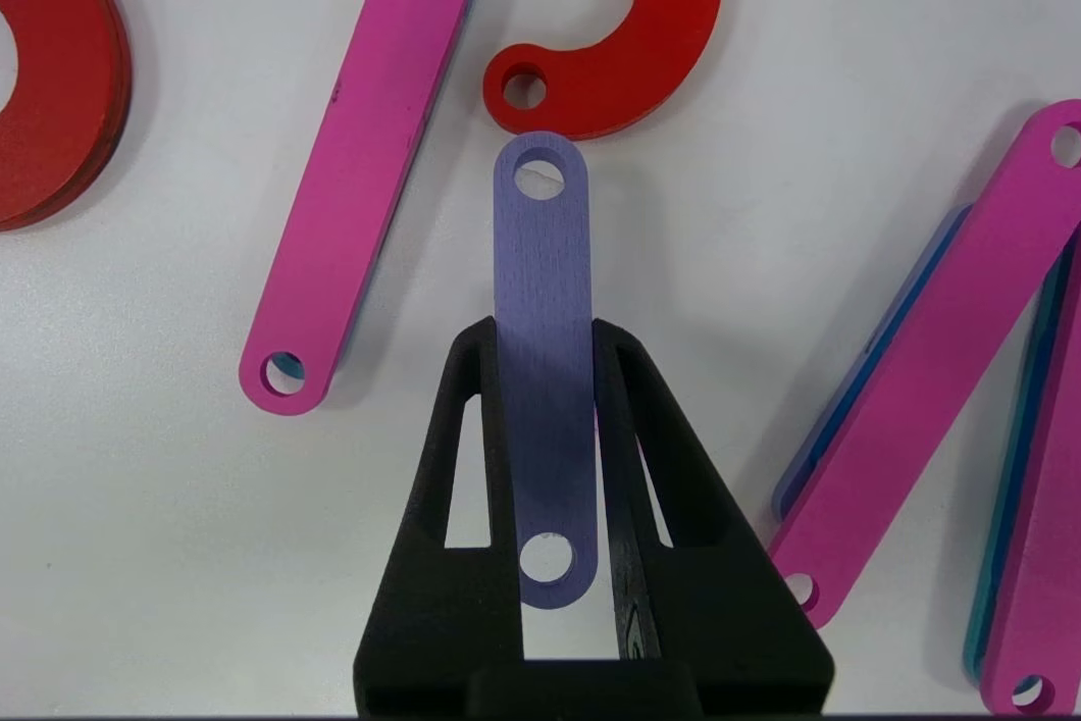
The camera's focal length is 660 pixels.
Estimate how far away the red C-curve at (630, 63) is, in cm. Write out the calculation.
True span ≈ 5.1 cm
Opposite edges: (491, 115), (711, 34)
Span in the image = √((711 − 491)² + (115 − 34)²) = 234 px
Depth = focal length × true span ÷ span in the image = 660 × 5.1 ÷ 234 = 14.4 cm
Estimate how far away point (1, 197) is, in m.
0.14
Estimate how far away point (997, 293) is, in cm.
14.3
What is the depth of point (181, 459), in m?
0.15
